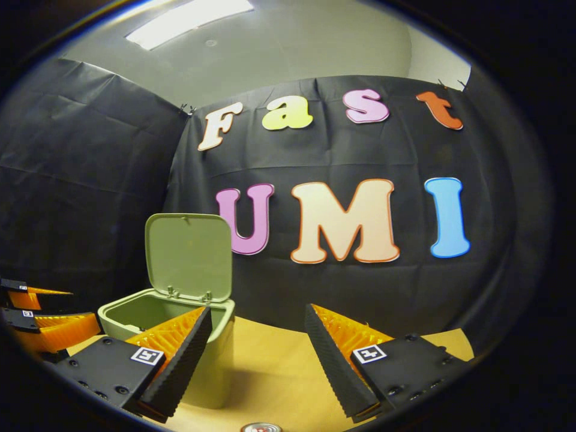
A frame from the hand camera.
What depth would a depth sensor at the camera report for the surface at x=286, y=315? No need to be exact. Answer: The camera is 63 centimeters from the surface at x=286, y=315.
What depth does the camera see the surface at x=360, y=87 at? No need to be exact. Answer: Depth: 71 centimeters.
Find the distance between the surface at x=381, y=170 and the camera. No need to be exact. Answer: I'd estimate 62 centimeters.
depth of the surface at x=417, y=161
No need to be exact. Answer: That's 57 centimeters.
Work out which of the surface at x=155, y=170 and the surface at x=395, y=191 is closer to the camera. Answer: Pretty sure it's the surface at x=395, y=191.
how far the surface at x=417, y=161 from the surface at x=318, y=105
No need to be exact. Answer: I'd say 51 centimeters.
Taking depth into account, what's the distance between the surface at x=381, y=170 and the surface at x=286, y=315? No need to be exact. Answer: It comes to 70 centimeters.
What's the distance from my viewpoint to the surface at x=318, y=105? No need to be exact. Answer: Around 76 centimeters.
